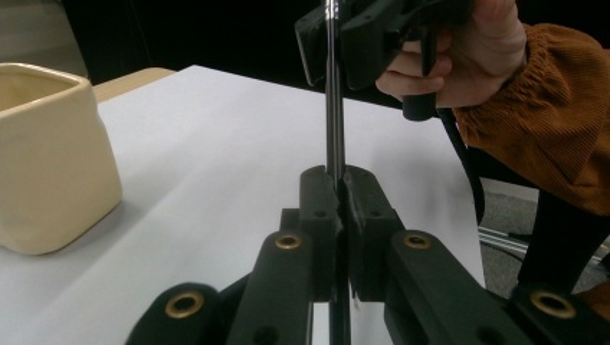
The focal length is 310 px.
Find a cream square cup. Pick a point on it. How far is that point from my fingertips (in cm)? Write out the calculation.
Where the fingertips would meet: at (332, 193), depth: about 11.4 cm
Cream square cup: at (59, 183), depth: about 20.9 cm
Ahead = object depth - fingertip depth = 20.9 - 11.4 = 9.5 cm
Right of the fingertips: about -17.6 cm
Down from the fingertips: about 0.0 cm
Total distance = sqrt(ahead^2 + right^2 + down^2) = sqrt(9.5^2 + (-17.6)^2 + 0.0^2) = 20.0 cm
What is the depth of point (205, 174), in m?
0.33
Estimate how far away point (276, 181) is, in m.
0.33
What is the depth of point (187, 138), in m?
0.38
